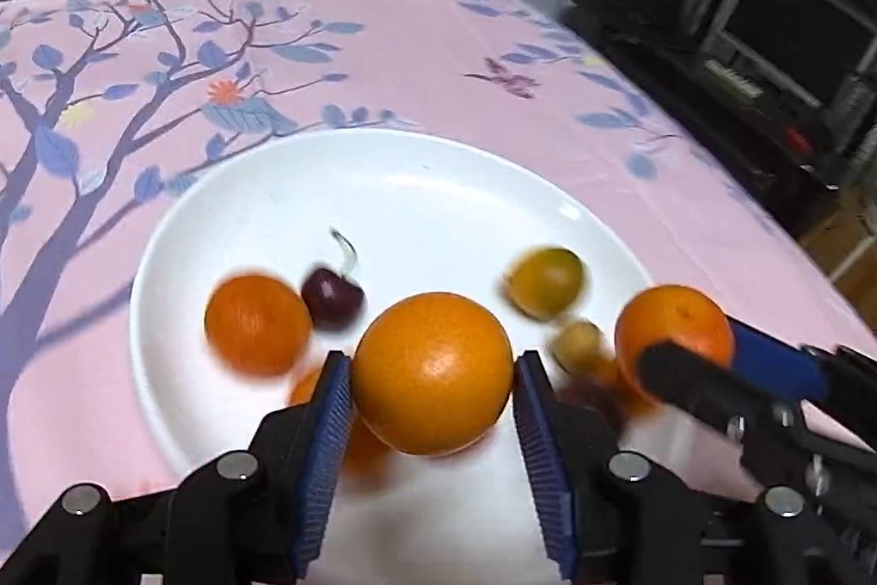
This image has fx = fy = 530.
In reality, the smaller orange at (x=259, y=324) is 42mm wide.
The smaller orange at (x=259, y=324) and the white plate at (x=436, y=216) sit about 140mm from each other.
Looking through the camera, the smaller orange at (x=259, y=324) is about 187mm away.
